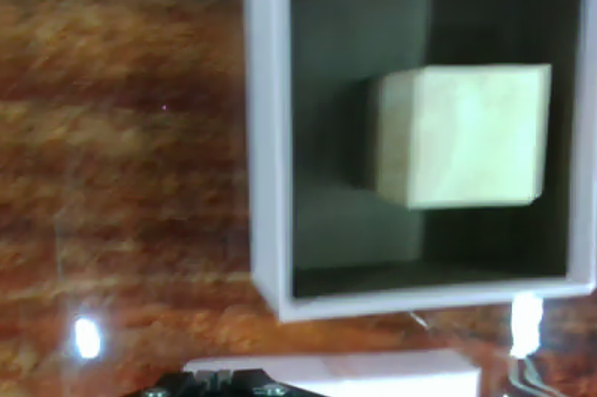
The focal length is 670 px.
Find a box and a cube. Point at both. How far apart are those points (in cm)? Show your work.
Box: at (267, 141), depth ≈ 29.9 cm
Cube: at (464, 136), depth ≈ 29.9 cm
Gap in the image plane ≈ 8.7 cm
Depth gap = 29.9 - 29.9 = 0.0 cm
Straight-line distance = √(gap in the image plane² + depth gap²) = √(8.7² + 0.0²) = 8.7 cm
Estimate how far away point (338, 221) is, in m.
0.361
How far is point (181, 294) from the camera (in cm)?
35.7
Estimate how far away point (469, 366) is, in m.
0.359
